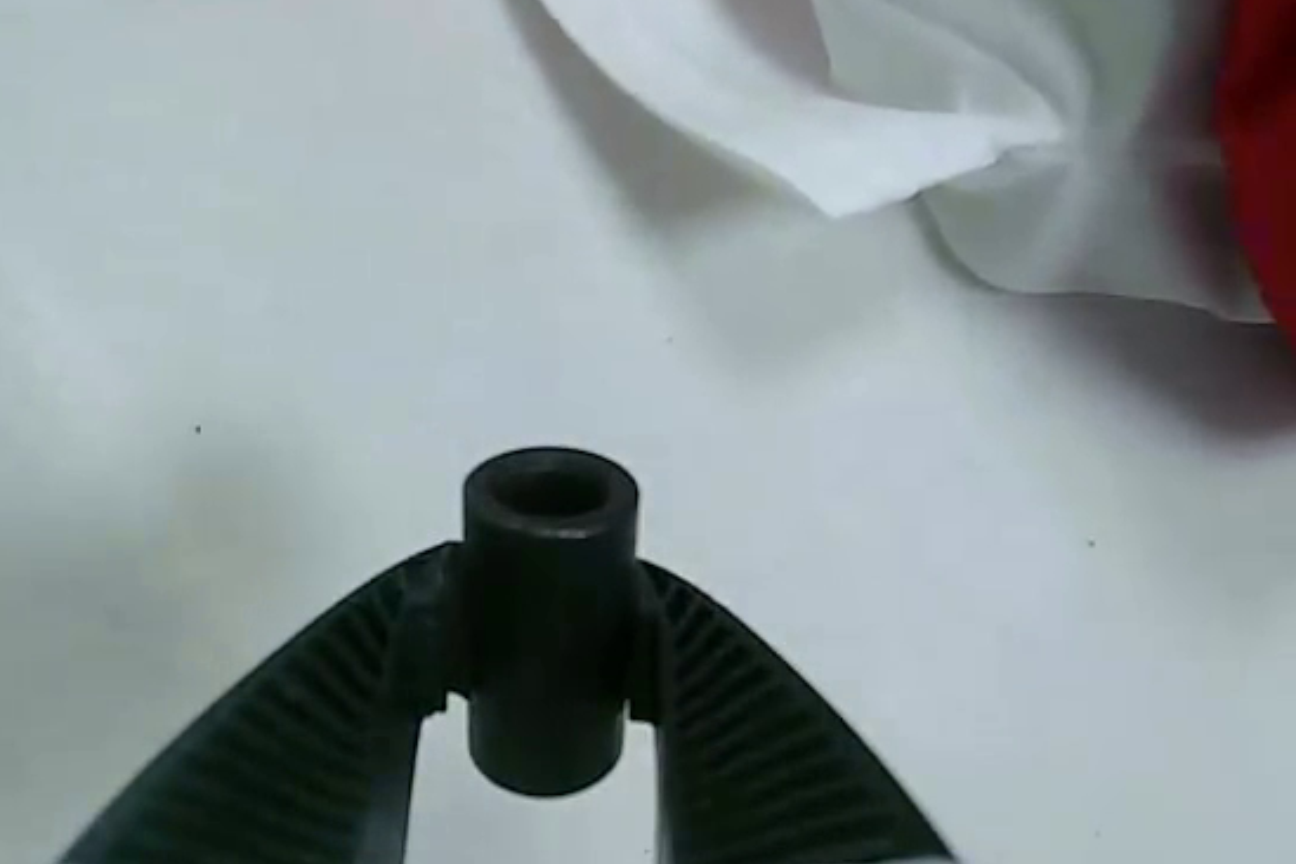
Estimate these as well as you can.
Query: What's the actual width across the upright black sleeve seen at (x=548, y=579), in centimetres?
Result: 2.2 centimetres.
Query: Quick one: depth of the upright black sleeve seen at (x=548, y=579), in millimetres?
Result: 120 millimetres.
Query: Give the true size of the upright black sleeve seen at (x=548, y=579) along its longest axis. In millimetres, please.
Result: 44 millimetres.
